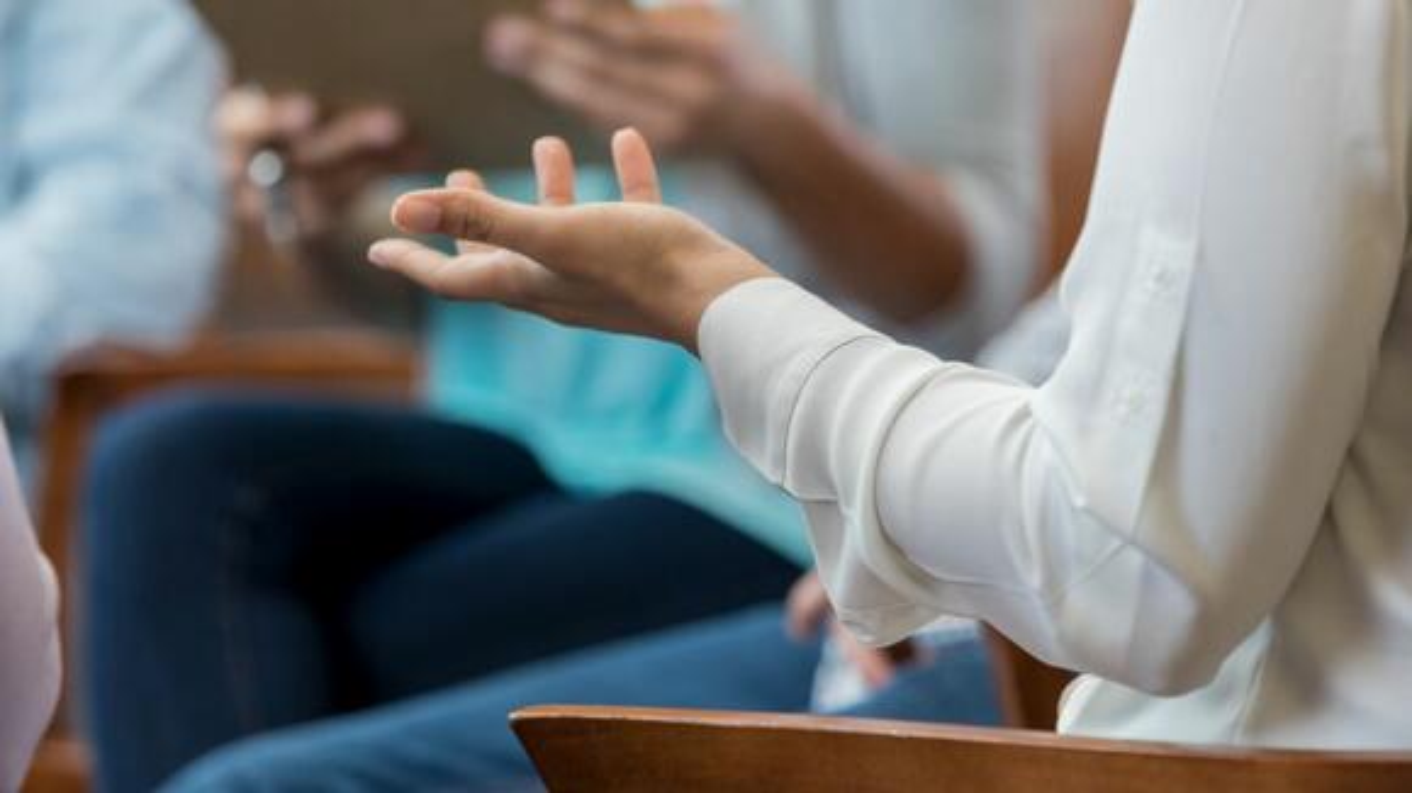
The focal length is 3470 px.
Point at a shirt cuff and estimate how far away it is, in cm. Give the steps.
Position in the image: (768, 361)
Edge pixels: (746, 458), (787, 280)
Size in the image = sqrt((787 - 746)^2 + (458 - 280)^2) = 183 px
Actual size ≈ 8.0 cm
Distance from the camera = focal length * actual size / size in the image = 3470 * 8.0 / 183 = 151.7 cm
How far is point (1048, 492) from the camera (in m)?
1.461
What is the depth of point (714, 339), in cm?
152.6
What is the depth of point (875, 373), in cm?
150.1
